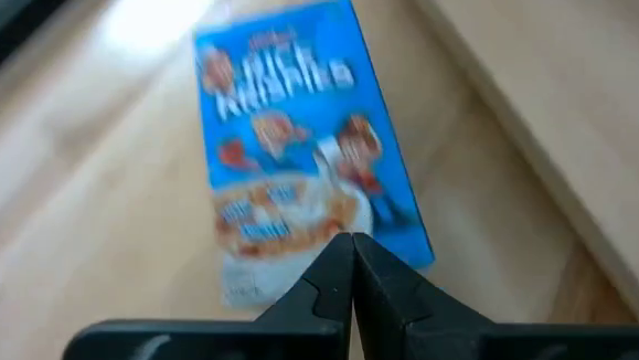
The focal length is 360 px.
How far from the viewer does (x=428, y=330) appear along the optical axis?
5.1cm

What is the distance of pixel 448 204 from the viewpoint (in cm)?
15.9

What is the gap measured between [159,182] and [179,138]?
2.5 cm

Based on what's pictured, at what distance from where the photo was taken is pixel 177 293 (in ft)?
0.536

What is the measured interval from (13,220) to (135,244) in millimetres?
74

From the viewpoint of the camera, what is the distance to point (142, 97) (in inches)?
7.94

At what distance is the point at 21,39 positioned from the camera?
0.226 metres

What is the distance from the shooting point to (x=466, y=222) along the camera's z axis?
0.156 m

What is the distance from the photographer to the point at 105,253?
0.175 metres

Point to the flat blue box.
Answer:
(297, 152)

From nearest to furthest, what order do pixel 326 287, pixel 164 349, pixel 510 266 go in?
1. pixel 164 349
2. pixel 326 287
3. pixel 510 266

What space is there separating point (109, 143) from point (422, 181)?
0.166m

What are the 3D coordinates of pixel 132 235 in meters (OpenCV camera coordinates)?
(-0.092, 0.028, 0.176)

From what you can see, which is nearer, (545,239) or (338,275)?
(338,275)

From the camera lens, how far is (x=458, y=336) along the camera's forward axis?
0.041 meters

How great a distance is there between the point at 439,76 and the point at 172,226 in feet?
0.501

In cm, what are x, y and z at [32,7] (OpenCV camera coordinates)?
(-18.0, -10.8, 22.6)
